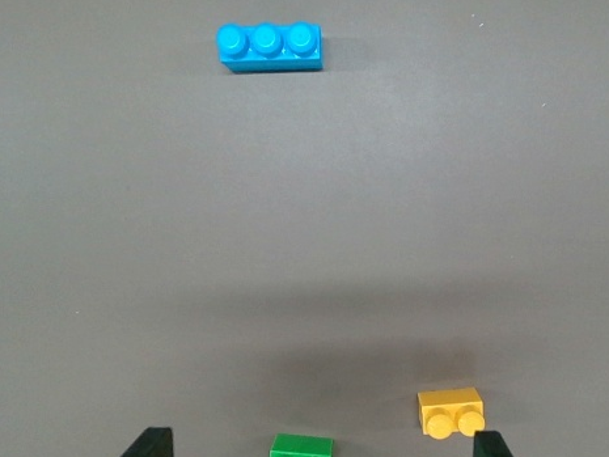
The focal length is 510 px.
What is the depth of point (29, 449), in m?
0.559
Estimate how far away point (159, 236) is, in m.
0.528
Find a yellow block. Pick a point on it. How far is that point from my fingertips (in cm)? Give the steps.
Where the fingertips would meet: pixel (325, 441), depth: about 16.4 cm
Yellow block: pixel (451, 413), depth: about 50.9 cm
Forward = object depth - fingertip depth = 50.9 - 16.4 = 34.5 cm
Right of the fingertips: about 10.4 cm
Down from the fingertips: about 10.3 cm
Total distance = sqrt(forward^2 + right^2 + down^2) = sqrt(34.5^2 + 10.4^2 + 10.3^2) = 37.5 cm
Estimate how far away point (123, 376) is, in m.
0.548
